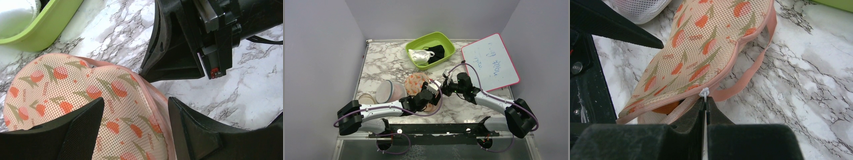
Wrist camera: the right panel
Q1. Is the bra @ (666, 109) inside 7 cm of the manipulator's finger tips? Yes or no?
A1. yes

